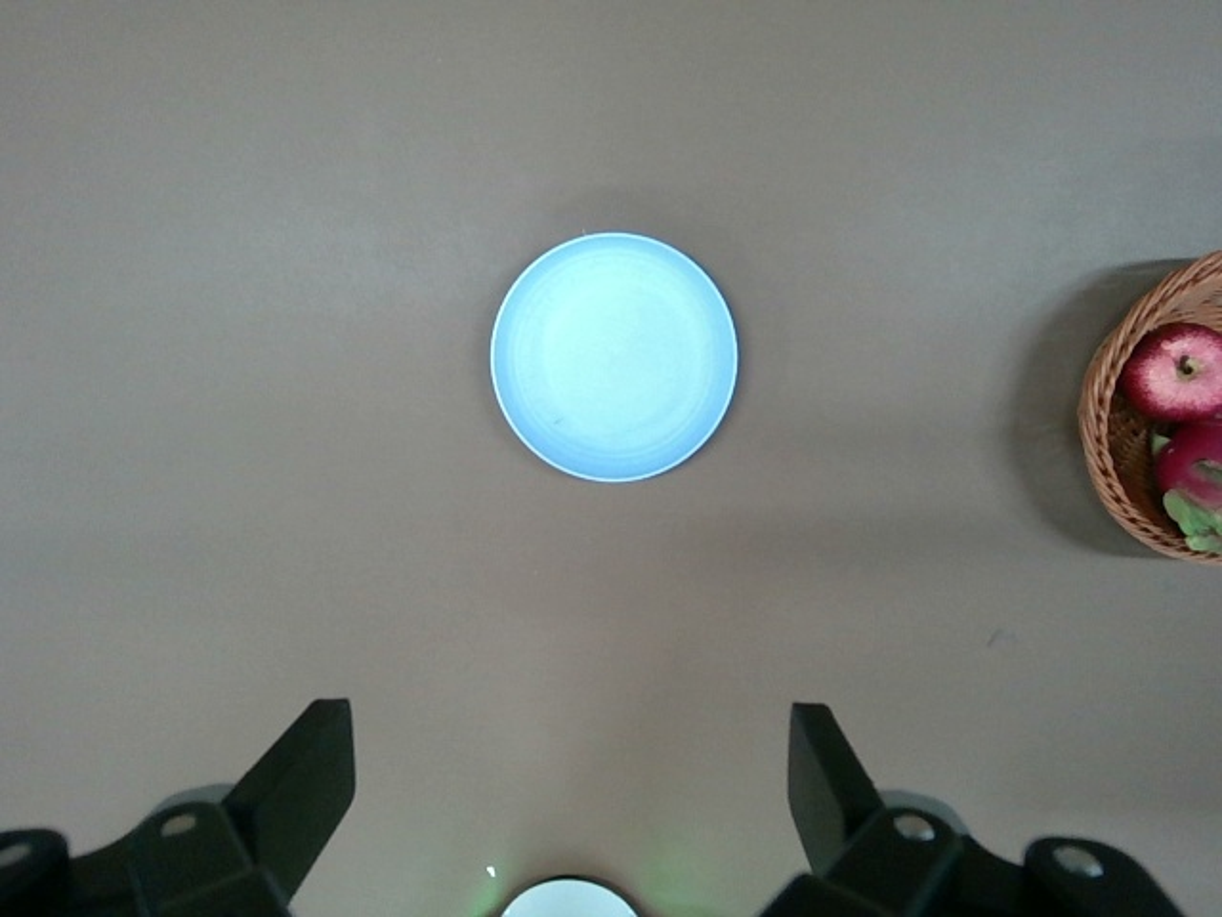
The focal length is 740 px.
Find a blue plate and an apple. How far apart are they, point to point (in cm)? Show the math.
Blue plate: at (613, 335), depth ≈ 61.4 cm
Apple: at (1173, 371), depth ≈ 52.8 cm
Difference across the image ≈ 40.6 cm
Depth difference = 61.4 − 52.8 = 8.6 cm
Total distance = √(difference across the image² + depth difference²) = √(40.6² + 8.6²) = 41.5 cm
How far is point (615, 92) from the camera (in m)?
0.58
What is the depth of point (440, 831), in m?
0.71
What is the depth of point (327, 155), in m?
0.60
